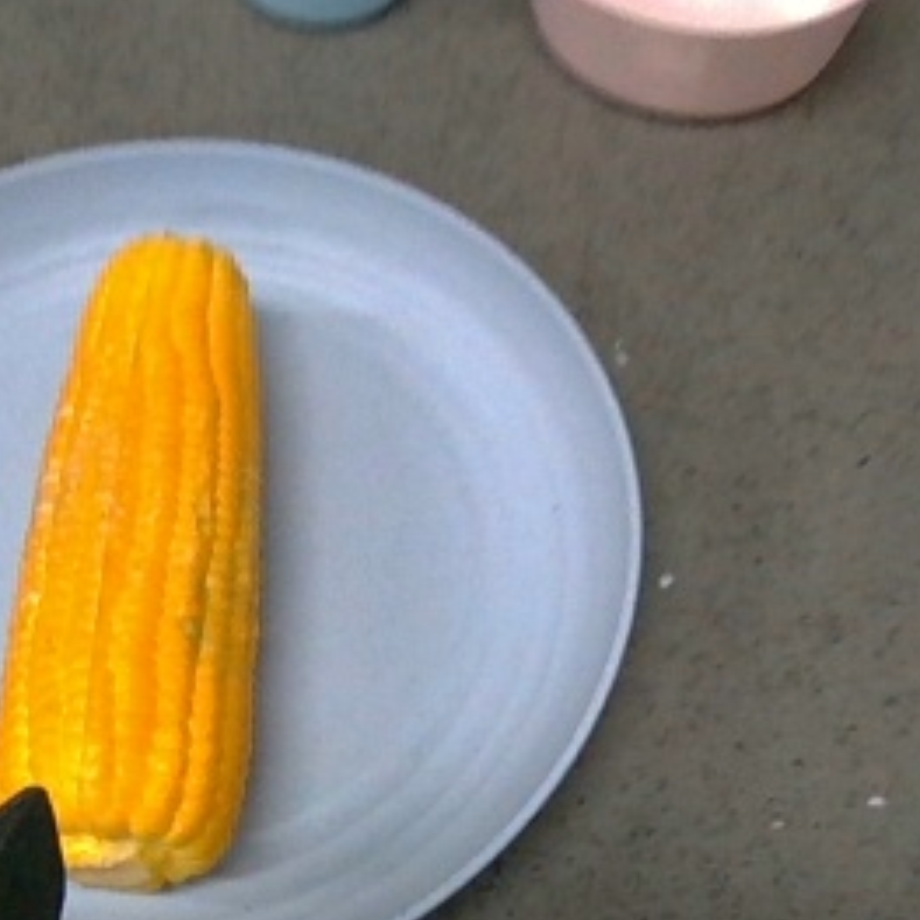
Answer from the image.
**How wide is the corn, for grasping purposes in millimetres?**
49 mm

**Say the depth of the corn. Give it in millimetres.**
268 mm

